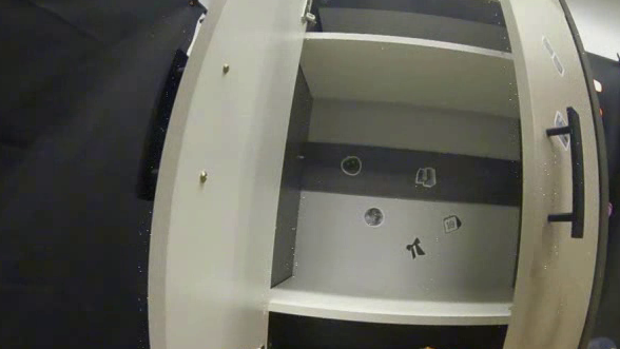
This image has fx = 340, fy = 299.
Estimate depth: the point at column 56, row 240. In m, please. 0.594 meters from the camera.
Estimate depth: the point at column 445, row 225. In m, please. 0.637 meters from the camera.
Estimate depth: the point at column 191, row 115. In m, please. 0.199 meters from the camera.
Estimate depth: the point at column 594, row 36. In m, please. 0.961 meters from the camera.
